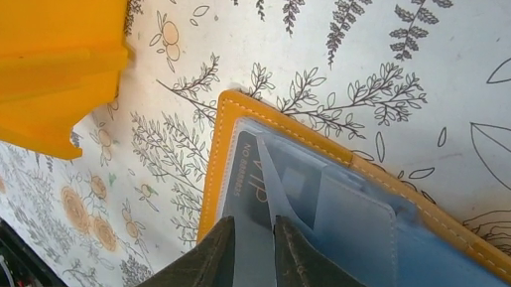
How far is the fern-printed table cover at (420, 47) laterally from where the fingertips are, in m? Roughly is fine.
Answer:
Close to 0.05 metres right.
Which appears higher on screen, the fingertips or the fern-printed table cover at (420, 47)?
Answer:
The fern-printed table cover at (420, 47) is higher in the image.
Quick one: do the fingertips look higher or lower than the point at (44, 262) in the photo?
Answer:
In the photo, the fingertips appear higher than the point at (44, 262).
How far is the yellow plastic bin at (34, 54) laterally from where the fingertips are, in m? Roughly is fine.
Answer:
Close to 0.09 metres left.
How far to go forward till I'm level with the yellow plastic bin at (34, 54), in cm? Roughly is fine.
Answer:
About 5 centimetres along the axis.
